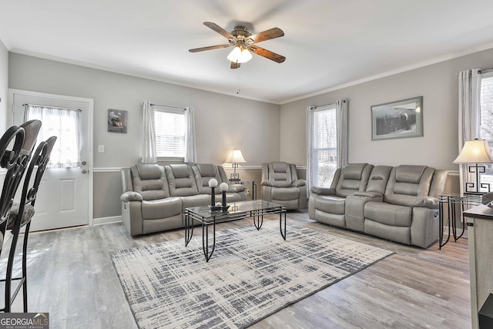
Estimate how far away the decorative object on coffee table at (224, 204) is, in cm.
306.6
